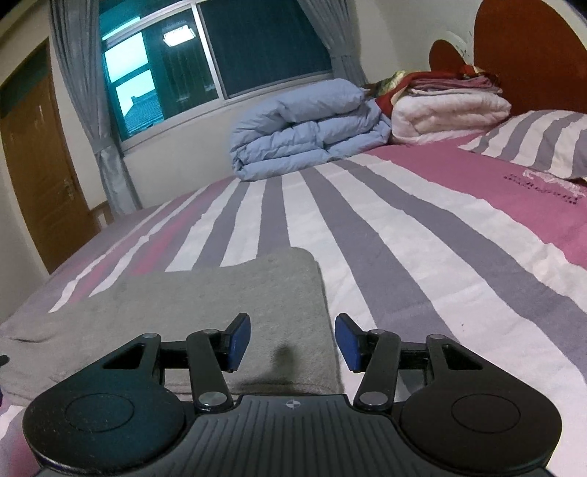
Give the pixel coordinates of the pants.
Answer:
(205, 293)

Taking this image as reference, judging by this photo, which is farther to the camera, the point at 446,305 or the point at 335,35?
the point at 335,35

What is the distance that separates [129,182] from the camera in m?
1.551

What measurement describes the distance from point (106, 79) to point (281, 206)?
191.0cm

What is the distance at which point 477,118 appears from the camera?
2.295 ft

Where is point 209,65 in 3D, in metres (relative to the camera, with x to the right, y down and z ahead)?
(-0.556, -1.225, 1.412)

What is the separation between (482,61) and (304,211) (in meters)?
1.051

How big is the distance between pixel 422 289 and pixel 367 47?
1879mm

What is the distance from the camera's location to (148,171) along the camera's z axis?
5.199ft

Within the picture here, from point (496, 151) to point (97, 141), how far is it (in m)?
2.027

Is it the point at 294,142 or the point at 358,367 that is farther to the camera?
the point at 294,142

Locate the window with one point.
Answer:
[220,52]

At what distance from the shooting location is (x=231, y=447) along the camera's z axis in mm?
42

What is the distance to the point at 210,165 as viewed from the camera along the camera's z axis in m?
1.629

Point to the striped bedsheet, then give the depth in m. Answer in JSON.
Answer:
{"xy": [422, 257], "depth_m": 0.239}

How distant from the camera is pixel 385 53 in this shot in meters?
1.412

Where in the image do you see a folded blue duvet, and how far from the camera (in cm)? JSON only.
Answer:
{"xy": [304, 128], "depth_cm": 80.3}

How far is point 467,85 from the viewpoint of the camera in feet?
2.210

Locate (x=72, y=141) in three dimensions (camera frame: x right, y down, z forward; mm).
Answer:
(-1603, -809, 1357)

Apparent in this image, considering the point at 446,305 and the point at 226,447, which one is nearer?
the point at 226,447

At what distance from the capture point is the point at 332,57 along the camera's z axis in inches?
54.20
